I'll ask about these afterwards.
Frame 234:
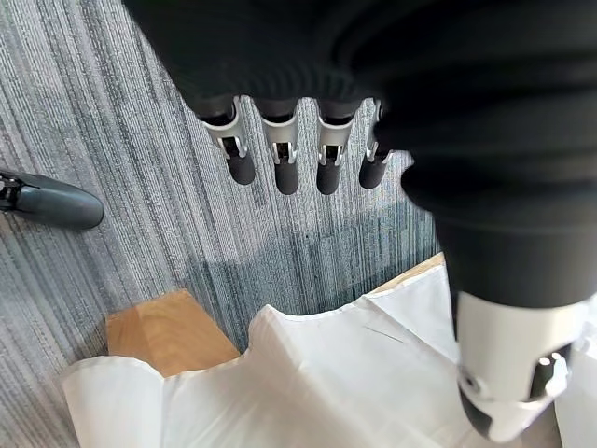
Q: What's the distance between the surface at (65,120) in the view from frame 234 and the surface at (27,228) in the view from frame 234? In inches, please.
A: 7
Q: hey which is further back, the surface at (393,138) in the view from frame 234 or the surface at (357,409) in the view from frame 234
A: surface at (357,409) in the view from frame 234
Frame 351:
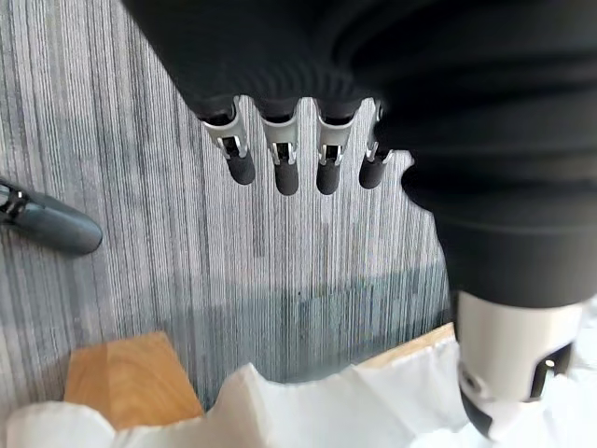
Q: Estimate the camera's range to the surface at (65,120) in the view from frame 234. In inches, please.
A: 17
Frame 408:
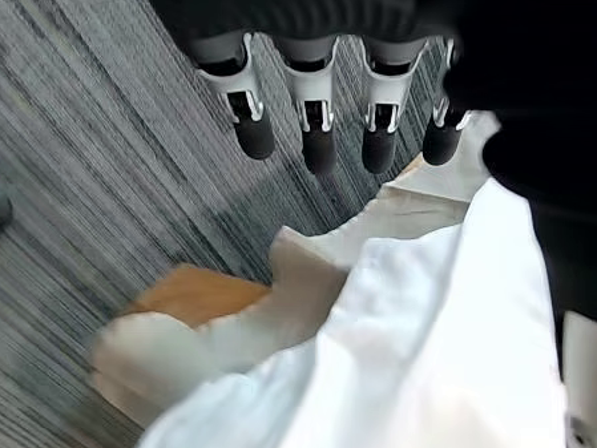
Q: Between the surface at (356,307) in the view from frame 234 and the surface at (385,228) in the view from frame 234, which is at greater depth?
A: surface at (385,228) in the view from frame 234
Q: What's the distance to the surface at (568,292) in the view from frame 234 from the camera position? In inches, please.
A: 2
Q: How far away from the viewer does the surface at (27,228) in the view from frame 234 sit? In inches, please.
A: 17
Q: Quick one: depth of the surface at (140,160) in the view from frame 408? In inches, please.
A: 25
